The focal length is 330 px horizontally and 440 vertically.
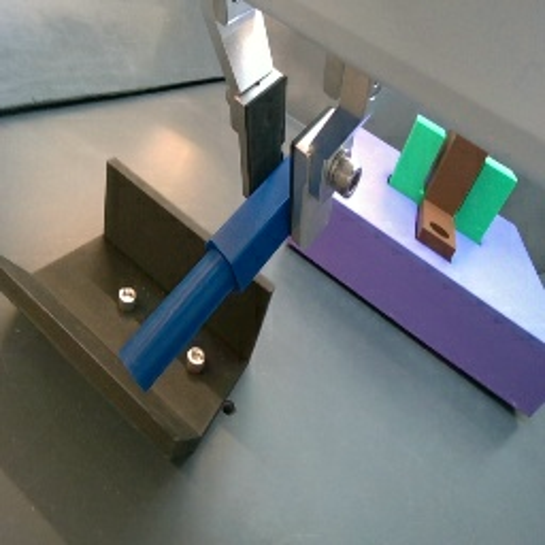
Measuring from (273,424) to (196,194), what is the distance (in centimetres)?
18.7

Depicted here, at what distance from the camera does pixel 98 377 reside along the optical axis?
13.2 cm

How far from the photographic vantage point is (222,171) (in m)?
0.362

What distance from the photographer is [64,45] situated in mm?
330

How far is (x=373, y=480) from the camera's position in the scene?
0.190 metres

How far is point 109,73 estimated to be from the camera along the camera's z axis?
1.213 feet

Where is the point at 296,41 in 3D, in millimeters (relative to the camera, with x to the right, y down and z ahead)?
(50, -283, 540)

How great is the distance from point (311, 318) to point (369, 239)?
0.233 ft

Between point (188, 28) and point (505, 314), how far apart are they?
492mm

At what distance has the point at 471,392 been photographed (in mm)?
273

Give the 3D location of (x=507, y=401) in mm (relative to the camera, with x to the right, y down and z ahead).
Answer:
(199, 80, 272)

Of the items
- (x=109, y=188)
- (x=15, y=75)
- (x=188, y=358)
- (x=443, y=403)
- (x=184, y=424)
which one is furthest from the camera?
(x=15, y=75)

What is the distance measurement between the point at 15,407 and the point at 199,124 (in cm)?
32.8

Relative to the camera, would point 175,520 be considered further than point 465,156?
No

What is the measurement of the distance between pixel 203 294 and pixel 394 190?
0.904 feet

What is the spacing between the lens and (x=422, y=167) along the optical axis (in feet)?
1.095

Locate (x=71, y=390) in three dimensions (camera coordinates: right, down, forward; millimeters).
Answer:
(-96, 44, 163)

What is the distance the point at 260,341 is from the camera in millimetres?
227

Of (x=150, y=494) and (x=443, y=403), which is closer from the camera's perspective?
(x=150, y=494)

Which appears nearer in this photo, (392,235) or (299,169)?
(299,169)

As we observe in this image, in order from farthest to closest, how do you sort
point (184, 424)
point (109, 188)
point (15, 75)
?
point (15, 75) → point (109, 188) → point (184, 424)

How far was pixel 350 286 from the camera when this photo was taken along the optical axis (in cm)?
29.8

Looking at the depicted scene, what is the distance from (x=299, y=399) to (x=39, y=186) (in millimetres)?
221
